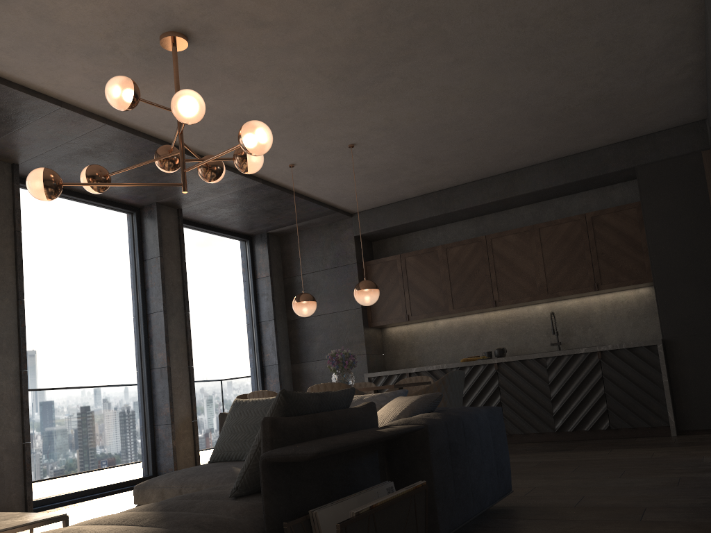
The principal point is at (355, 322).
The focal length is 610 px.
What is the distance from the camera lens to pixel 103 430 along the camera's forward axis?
6.05 metres

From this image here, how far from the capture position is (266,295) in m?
8.28

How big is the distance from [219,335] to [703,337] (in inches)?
211

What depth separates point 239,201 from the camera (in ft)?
22.8

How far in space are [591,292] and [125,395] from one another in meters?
5.09

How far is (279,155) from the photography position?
587 centimetres

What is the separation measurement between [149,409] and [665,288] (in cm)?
545

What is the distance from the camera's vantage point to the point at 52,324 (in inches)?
226

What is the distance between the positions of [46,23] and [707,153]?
19.0ft

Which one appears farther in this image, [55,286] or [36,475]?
[55,286]

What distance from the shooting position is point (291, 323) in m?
8.45

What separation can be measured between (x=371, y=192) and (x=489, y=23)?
3.32 m

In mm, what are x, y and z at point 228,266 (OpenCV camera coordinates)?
(-1664, -739, 8007)

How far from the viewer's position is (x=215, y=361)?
7.55m

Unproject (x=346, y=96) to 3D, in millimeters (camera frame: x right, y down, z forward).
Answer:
(-74, -1786, 4832)

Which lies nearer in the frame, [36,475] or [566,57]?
[566,57]

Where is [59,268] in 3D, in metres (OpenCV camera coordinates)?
(-2.84, -0.52, 5.89)

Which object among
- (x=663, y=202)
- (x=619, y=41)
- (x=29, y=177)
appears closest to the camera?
(x=29, y=177)

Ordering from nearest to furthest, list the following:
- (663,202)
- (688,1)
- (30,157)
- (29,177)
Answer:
(29,177) → (688,1) → (30,157) → (663,202)

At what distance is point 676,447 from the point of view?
5.18 metres

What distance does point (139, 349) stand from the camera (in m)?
6.57

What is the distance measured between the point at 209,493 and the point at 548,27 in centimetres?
369
